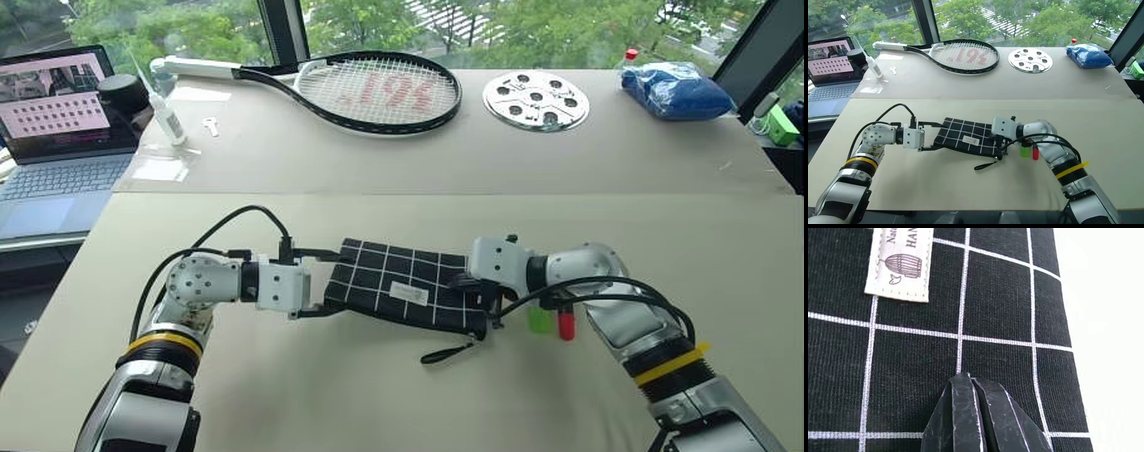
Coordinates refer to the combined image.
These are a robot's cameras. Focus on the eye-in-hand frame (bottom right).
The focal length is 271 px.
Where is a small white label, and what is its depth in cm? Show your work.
Pixel: (902, 240)
Edges: (872, 241), (931, 246)
Size in the image = √((931 − 872)² + (246 − 241)²) = 59 px
True size ≈ 2.3 cm
Distance from the camera = focal length × true size / size in the image = 271 × 2.3 / 59 = 10.6 cm
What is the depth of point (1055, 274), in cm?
14.1
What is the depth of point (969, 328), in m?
0.110
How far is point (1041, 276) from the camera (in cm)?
13.4
